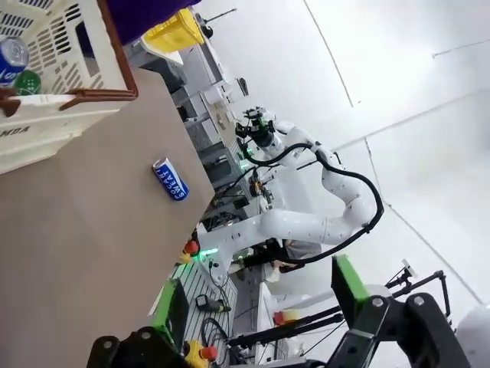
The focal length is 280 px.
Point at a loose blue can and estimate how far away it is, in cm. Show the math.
Pixel: (169, 180)
Endpoints: (157, 161), (184, 199)
Span in pixels = √((184 − 157)² + (199 − 161)²) = 47 px
Actual span ≈ 14.0 cm
Distance from the camera = focal length × actual span / span in pixels = 280 × 14.0 / 47 = 83.4 cm
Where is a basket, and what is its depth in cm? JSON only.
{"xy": [61, 116], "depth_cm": 24.8}
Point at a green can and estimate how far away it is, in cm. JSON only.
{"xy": [28, 82], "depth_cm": 31.9}
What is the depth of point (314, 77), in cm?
409.6
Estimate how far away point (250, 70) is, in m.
4.196
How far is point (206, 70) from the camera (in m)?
3.619
